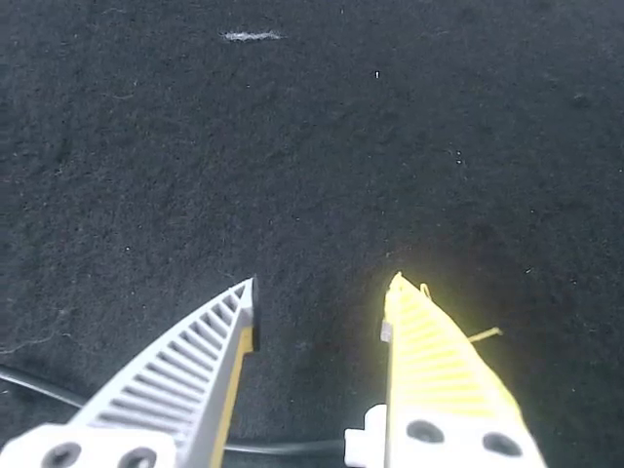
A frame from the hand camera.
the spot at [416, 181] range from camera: 225mm.
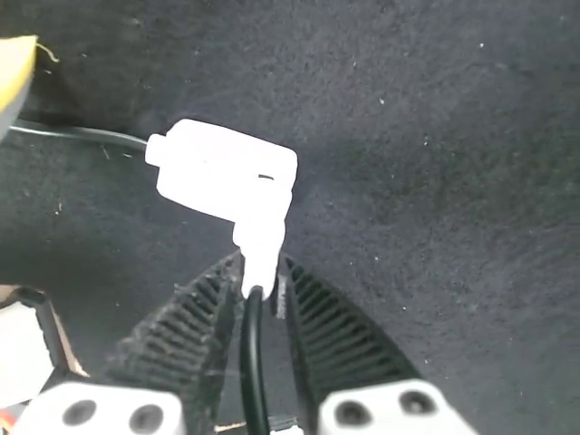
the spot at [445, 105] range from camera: 151mm.
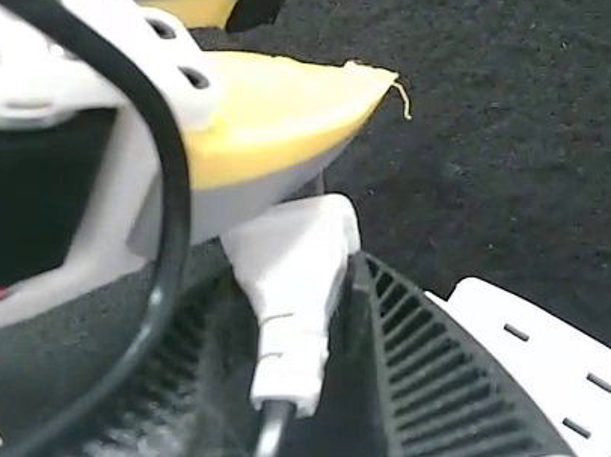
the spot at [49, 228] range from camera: 94mm.
